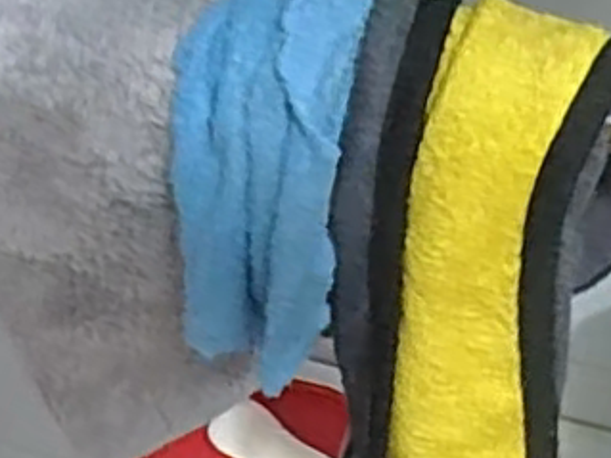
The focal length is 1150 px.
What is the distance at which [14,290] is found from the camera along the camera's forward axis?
35.2cm

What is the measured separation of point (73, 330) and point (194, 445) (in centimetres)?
27.8

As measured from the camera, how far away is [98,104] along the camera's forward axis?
0.323 meters

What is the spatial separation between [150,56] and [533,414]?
0.475 ft

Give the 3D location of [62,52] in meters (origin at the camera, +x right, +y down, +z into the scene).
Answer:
(-0.067, -0.048, 0.318)

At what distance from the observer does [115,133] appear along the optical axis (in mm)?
328

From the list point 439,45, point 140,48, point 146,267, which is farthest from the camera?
point 146,267

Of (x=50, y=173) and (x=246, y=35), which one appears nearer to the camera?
(x=246, y=35)

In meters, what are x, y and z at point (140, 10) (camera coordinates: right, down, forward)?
(-0.044, -0.058, 0.311)

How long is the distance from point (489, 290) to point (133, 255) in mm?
118

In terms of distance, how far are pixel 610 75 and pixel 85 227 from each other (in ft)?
0.523

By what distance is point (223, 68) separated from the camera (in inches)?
11.68

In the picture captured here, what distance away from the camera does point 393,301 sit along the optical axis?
1.037 ft

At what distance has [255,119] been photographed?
0.956 feet

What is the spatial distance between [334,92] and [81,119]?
8.1cm

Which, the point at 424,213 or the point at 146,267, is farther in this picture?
the point at 146,267

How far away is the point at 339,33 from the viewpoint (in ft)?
0.934

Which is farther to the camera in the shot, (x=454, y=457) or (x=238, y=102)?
(x=454, y=457)

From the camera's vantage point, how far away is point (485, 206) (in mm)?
283

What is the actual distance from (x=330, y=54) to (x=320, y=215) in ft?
0.142

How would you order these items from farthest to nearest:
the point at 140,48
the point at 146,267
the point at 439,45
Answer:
1. the point at 146,267
2. the point at 140,48
3. the point at 439,45

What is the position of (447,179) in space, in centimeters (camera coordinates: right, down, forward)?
(3.4, -1.2, 28.2)

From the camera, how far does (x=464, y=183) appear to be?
0.281 meters
